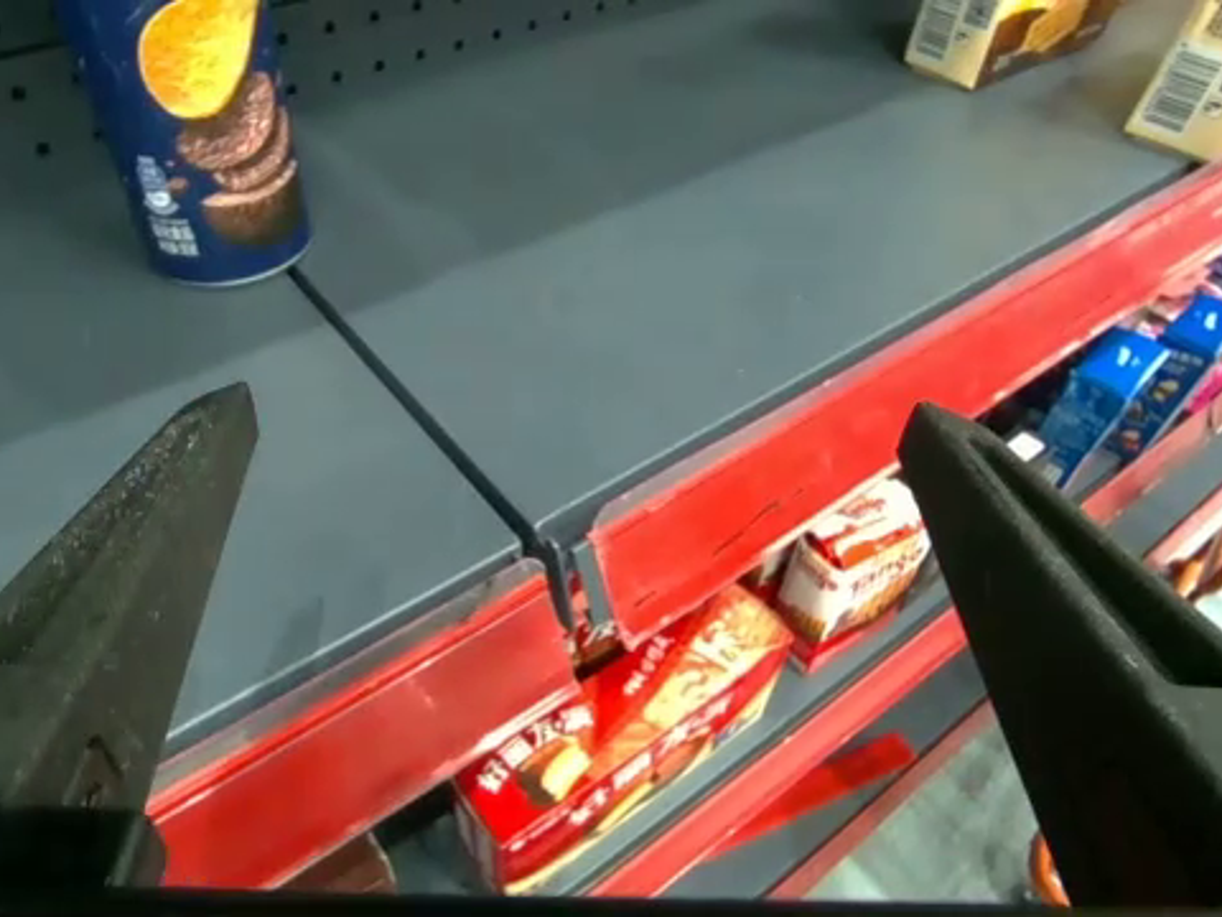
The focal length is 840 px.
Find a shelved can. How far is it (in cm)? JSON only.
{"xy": [182, 59], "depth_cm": 24.8}
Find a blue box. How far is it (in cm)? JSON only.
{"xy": [1067, 421], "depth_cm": 66.7}
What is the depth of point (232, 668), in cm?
19.3
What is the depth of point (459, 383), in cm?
26.1
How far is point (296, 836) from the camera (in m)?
0.207
